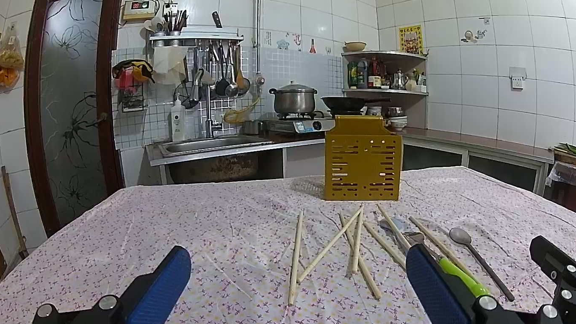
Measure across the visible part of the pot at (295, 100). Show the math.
Physical span ≈ 24.2 cm
Edges: (273, 102), (314, 96)
Span in pixels = √((314 - 273)² + (102 - 96)²) = 41 px
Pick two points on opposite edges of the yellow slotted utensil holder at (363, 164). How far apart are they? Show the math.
Physical span ≈ 15.2 cm
Edges: (324, 157), (401, 160)
Span in pixels = √((401 - 324)² + (160 - 157)²) = 77 px
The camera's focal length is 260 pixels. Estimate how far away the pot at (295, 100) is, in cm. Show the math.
Distance = focal length · physical span / span in pixels = 260 · 24.2 / 41 = 153.5 cm
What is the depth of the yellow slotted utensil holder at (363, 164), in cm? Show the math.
Distance = focal length · physical span / span in pixels = 260 · 15.2 / 77 = 51.3 cm
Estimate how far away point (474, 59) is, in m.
1.549
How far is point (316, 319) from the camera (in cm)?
21.1
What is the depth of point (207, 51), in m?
1.395
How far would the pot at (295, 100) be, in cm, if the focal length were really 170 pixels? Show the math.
Distance = focal length · physical span / span in pixels = 170 · 24.2 / 41 = 100.3 cm
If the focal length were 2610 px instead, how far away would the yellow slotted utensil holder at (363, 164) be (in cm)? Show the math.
Distance = focal length · physical span / span in pixels = 2610 · 15.2 / 77 = 515.2 cm
